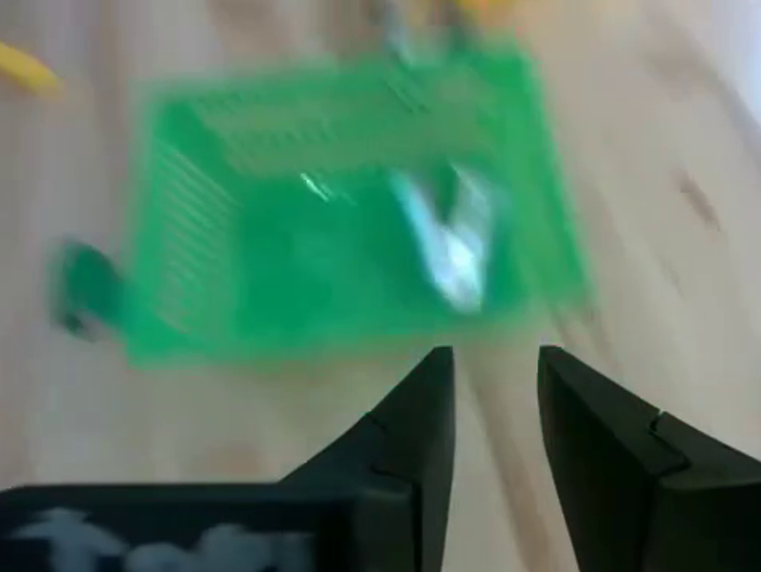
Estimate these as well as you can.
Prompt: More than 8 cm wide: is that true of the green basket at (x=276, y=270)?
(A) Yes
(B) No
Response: (A)

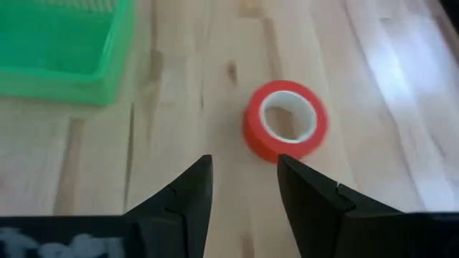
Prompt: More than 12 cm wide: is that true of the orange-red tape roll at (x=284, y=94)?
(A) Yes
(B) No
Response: (B)

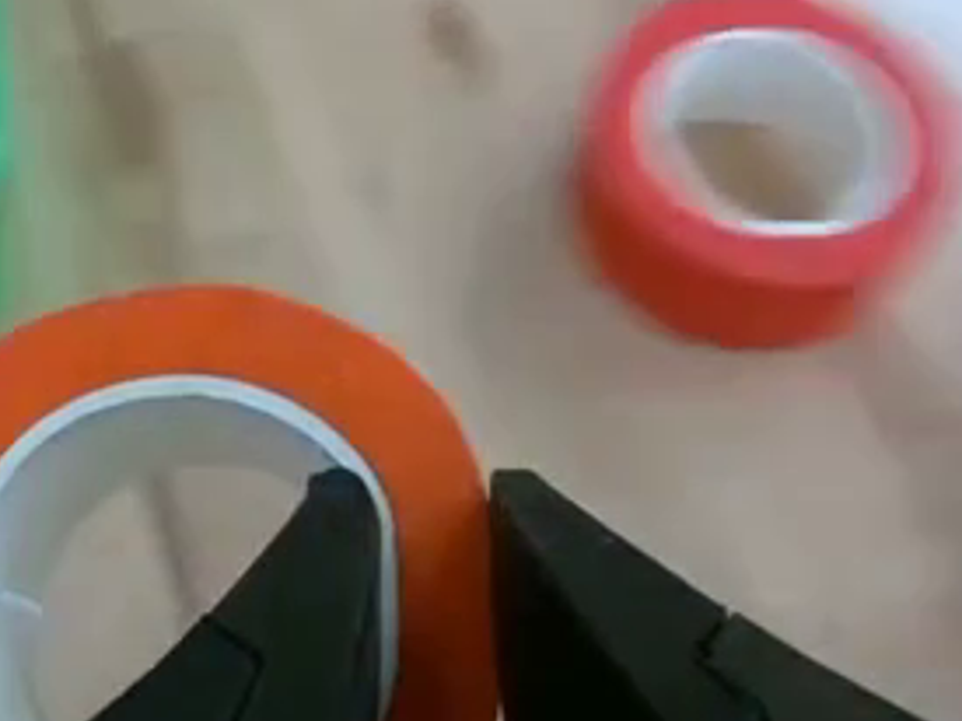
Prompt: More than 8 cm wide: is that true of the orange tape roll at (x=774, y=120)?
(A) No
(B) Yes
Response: (A)

